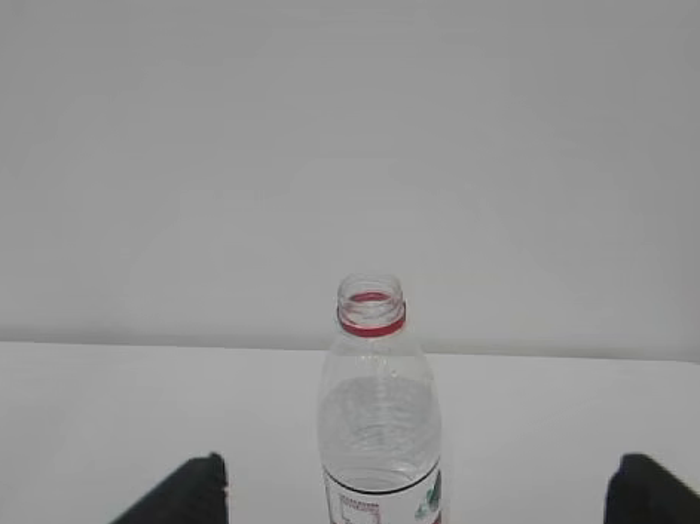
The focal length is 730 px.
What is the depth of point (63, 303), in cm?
66.2
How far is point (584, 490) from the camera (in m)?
0.514
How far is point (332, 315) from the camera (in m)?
0.642
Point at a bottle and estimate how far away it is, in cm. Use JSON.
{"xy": [379, 414], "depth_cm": 33.4}
